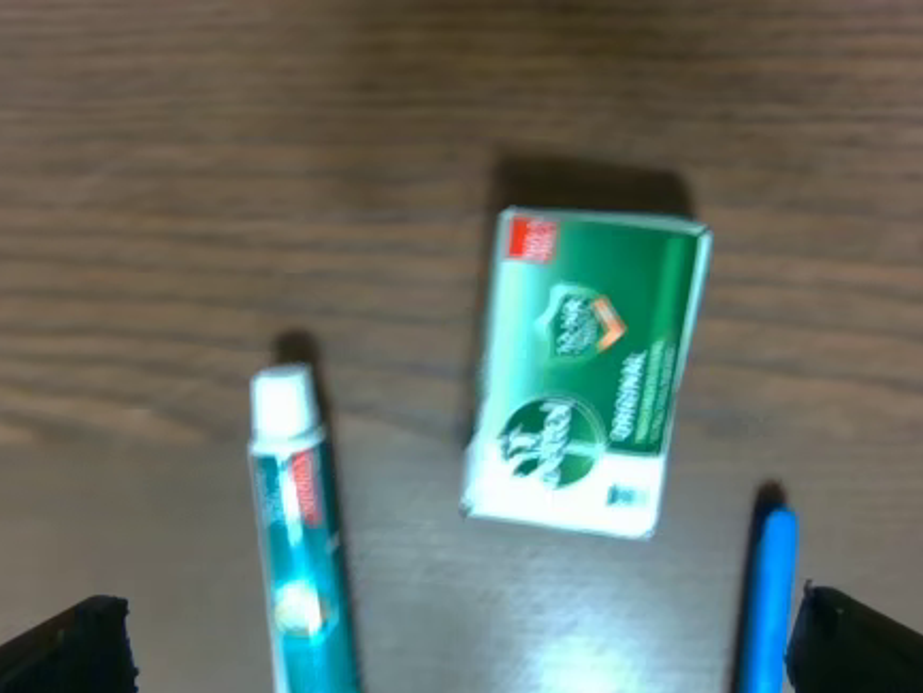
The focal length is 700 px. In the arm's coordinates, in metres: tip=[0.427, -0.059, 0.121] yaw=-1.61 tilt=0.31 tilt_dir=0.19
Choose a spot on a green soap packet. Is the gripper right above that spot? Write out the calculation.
Green soap packet: at (600, 274)
Where the gripper would land: (469, 450)
Error right in the image ≈ 0.033 m
Error up in the image ≈ 0.049 m
Image right, in the arm's axes = (cos(yaw), sin(yaw)) = (cos(-1.61), sin(-1.61)) = (-0.039, -0.999)
Image up, in the arm's axes = (-sin(yaw), cos(yaw)) = (0.999, -0.039)
Move = error right × image right + error up × image up = 0.033 × (-0.039, -0.999) + 0.049 × (0.999, -0.039) = (0.048, -0.035) m
Target = tip + move = (0.427, -0.059) + (0.048, -0.035) = (0.475, -0.094) m
Distance to move = √(0.048² + (-0.035)²) = 0.059 m
Lined up (within 0.02 m)? 0.059 ≥ 0.02, so no
